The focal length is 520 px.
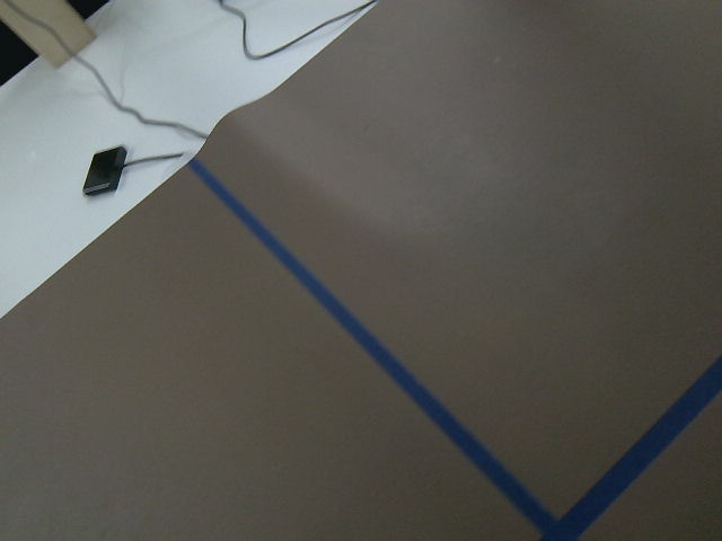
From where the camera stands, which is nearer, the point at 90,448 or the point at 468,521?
the point at 468,521

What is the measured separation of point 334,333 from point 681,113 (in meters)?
0.271

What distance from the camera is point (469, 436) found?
0.280m

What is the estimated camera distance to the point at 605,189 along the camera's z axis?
1.090 ft

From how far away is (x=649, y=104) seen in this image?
0.356 metres

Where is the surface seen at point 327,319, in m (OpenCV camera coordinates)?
(-0.022, 0.031, 0.345)

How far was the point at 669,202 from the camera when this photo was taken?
31.4cm

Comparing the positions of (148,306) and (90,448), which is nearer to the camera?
(90,448)

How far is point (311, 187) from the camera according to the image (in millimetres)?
414

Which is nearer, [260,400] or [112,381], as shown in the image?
[260,400]

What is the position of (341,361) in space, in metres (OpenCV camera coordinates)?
(-0.012, 0.055, 0.327)

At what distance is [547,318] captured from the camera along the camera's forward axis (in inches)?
11.82

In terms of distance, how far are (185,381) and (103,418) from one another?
0.212ft

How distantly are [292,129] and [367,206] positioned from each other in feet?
0.404

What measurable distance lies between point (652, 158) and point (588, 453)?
19.4 cm

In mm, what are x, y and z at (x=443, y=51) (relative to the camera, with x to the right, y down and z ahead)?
(71, -191, 452)

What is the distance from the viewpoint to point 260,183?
434mm

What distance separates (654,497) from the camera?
241 millimetres

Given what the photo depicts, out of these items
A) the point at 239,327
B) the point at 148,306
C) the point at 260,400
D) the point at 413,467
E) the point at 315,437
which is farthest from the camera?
the point at 148,306

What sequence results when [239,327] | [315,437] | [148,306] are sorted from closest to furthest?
[315,437] → [239,327] → [148,306]

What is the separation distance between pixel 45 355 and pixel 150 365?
0.104 metres

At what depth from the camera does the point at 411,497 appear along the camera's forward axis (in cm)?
27.4

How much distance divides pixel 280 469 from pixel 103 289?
0.749ft
